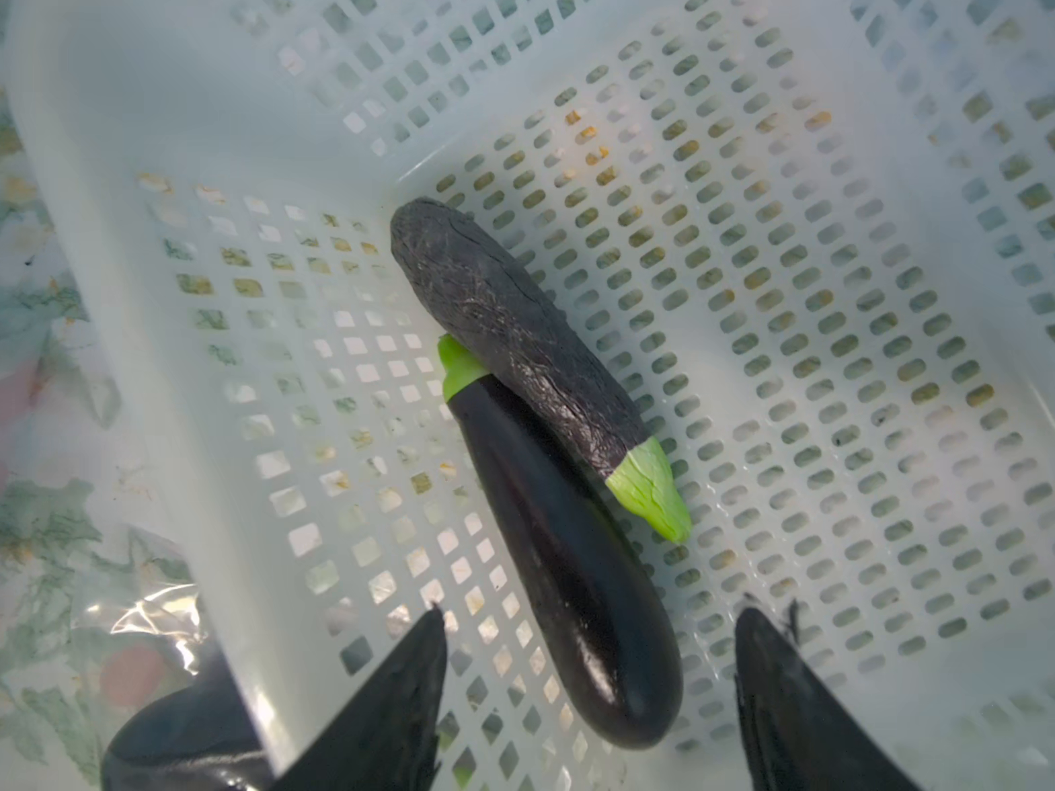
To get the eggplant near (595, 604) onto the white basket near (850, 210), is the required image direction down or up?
up

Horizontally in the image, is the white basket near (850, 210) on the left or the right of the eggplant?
right

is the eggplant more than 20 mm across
yes

